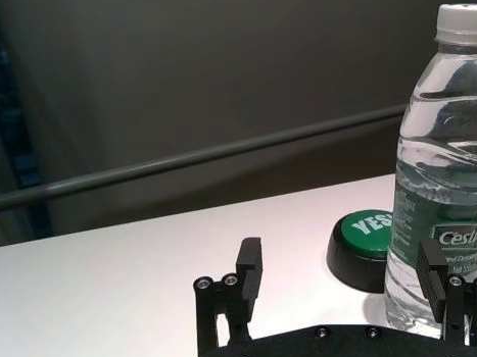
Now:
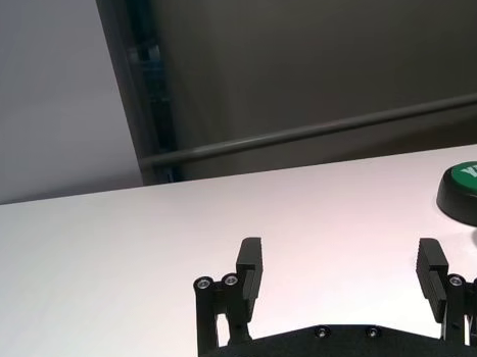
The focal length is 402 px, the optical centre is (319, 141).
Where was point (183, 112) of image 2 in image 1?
[44, 136]
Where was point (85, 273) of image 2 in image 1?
out of view
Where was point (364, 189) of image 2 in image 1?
hidden
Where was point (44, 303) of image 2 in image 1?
out of view
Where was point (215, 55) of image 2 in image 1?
[83, 69]
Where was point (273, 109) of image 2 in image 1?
[159, 130]
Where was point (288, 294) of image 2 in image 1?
out of view
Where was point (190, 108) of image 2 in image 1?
[54, 131]
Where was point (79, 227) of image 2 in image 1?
out of view
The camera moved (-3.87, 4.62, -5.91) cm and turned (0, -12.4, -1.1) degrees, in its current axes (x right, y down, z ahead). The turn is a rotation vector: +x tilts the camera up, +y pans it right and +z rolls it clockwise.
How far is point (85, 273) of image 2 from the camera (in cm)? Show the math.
Same point in image 1: out of view, so can't triangulate
Depth ≈ 35.2 cm
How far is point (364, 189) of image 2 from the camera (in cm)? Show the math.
Same point in image 1: hidden, so can't triangulate
Depth ≈ 46.0 cm
